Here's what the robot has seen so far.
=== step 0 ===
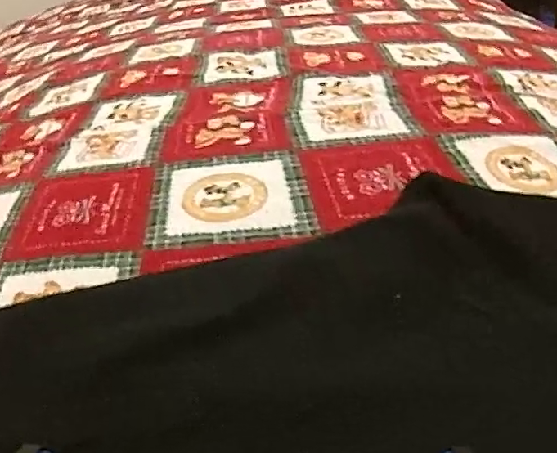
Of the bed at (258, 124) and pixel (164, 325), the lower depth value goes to pixel (164, 325).
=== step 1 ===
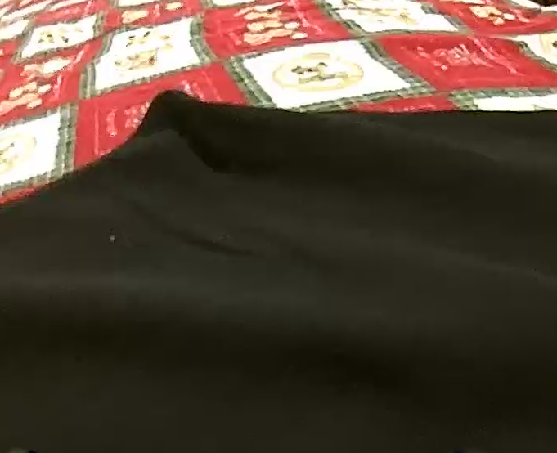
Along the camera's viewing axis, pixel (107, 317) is 12.9 cm out.
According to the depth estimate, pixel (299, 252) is 14.6 cm from the camera.
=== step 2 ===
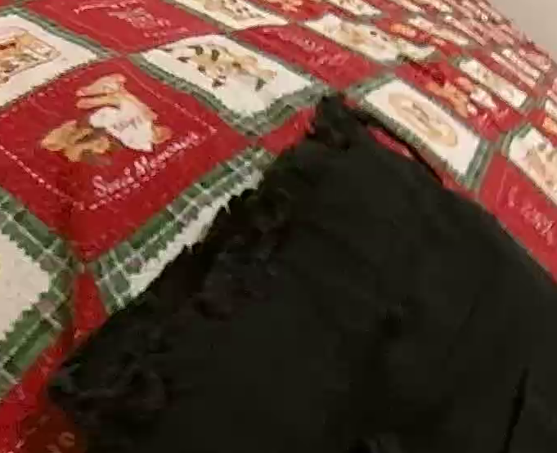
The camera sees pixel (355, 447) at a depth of 9.5 cm.
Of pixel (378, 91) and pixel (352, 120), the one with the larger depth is pixel (378, 91).
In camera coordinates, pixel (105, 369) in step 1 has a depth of 11.9 cm.
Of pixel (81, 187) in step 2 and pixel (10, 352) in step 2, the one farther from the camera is pixel (81, 187) in step 2.
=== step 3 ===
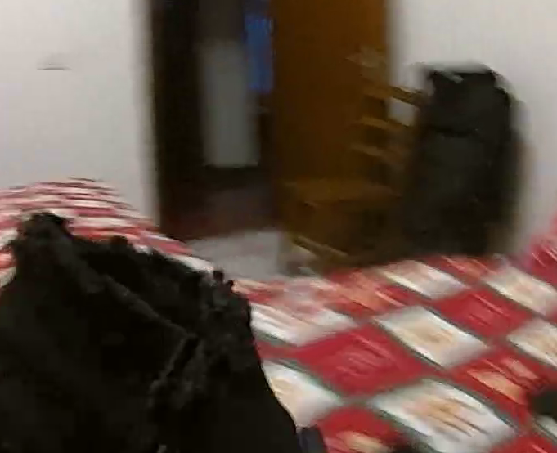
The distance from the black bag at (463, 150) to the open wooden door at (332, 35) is 93.2 cm.
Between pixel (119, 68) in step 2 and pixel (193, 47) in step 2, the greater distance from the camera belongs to pixel (193, 47) in step 2.
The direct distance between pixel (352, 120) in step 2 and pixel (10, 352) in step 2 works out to 11.4 cm.
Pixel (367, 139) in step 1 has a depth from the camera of 18.1 cm.
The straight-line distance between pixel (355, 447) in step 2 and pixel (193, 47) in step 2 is 21.0 cm.
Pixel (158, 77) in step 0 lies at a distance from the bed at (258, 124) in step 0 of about 16.8 cm.
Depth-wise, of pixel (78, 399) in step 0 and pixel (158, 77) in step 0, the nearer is pixel (78, 399) in step 0.
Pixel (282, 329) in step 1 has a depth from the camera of 12.2 cm.
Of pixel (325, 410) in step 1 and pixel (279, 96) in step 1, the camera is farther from pixel (279, 96) in step 1.
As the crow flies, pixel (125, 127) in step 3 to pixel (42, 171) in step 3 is 42.9 cm.
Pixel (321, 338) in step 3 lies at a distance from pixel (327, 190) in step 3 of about 151.2 cm.
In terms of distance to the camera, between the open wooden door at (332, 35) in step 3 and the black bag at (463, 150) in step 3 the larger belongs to the open wooden door.
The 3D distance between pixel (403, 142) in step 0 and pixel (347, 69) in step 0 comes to 15.5 cm.
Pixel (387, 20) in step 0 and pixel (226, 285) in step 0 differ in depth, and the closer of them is pixel (226, 285) in step 0.
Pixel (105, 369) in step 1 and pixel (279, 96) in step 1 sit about 17.0 cm from each other.
